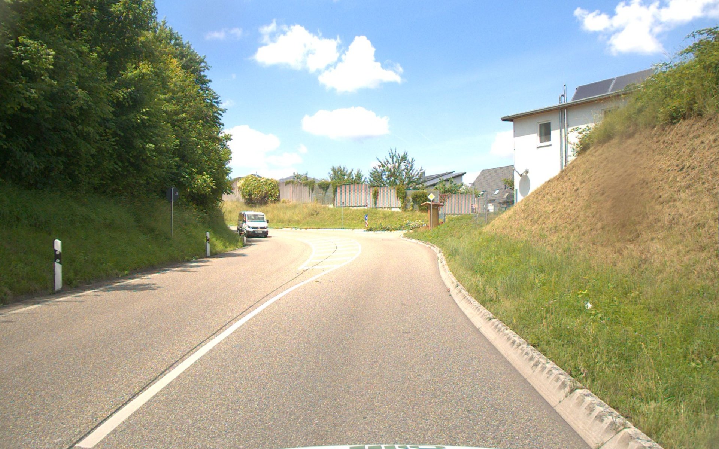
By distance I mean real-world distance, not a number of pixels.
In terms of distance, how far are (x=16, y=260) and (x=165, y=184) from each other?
1768 cm

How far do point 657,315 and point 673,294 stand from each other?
471 mm

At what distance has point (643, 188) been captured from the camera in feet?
40.9

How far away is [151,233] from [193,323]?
650 inches

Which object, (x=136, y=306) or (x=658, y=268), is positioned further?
(x=136, y=306)

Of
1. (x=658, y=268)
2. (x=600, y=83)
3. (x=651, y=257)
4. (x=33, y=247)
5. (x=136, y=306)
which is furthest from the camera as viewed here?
(x=600, y=83)

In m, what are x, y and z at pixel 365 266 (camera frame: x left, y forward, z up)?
(-0.01, 21.10, -1.52)

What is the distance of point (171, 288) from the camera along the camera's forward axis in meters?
13.4

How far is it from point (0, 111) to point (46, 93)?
2359 mm

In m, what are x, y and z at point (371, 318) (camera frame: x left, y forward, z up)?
(-0.10, 9.62, -1.49)

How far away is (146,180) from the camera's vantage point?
29.0 meters

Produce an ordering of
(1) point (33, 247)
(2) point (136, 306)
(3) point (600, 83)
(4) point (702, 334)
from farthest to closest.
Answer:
(3) point (600, 83)
(1) point (33, 247)
(2) point (136, 306)
(4) point (702, 334)

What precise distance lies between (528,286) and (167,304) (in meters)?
6.62

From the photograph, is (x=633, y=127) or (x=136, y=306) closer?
(x=136, y=306)

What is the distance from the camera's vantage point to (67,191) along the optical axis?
19.7m

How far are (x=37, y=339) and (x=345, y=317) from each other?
437 centimetres

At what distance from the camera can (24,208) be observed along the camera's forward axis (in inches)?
609

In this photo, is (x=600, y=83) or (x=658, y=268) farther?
(x=600, y=83)

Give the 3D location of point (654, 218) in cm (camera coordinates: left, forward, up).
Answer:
(-499, 1043, 4)

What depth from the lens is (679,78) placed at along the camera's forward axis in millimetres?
15767

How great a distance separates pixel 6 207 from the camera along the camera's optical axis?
14638mm

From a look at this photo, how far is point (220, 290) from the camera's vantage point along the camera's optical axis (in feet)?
43.7

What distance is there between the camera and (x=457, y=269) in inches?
670
